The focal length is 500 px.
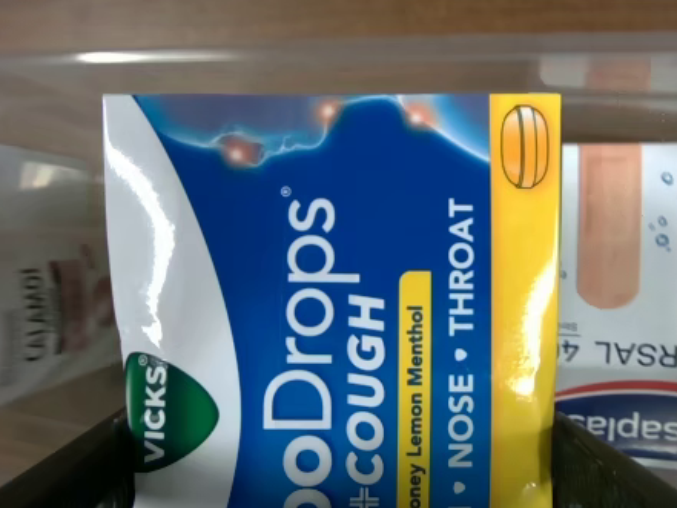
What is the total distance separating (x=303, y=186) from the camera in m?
0.079

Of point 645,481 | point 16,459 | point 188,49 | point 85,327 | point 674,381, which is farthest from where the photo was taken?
point 16,459

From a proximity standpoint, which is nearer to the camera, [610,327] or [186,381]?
[186,381]

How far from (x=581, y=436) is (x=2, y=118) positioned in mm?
312

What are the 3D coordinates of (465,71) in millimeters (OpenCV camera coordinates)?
(55, -79, 212)

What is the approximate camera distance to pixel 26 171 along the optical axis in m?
0.203

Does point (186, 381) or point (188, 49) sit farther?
point (188, 49)

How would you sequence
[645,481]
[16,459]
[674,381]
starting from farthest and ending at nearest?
[16,459] > [674,381] > [645,481]

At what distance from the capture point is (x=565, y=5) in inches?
7.92

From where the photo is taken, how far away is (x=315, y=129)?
3.13 inches

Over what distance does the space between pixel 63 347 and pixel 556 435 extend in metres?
0.175

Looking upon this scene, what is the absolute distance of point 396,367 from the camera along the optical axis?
7.9 centimetres

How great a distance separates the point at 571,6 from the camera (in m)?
0.201

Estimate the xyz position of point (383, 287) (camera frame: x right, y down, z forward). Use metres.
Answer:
(0.007, 0.005, 0.079)

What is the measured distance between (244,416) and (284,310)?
0.018 meters

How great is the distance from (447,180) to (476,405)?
0.118 ft

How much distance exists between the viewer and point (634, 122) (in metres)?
0.196

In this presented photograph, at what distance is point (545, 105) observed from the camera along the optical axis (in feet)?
0.251

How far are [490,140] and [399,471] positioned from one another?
0.054m

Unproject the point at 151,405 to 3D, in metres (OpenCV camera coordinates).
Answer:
(-0.030, 0.024, 0.080)

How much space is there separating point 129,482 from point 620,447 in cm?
15.5

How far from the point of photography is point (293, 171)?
0.079 m

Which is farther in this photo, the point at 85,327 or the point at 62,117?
the point at 62,117
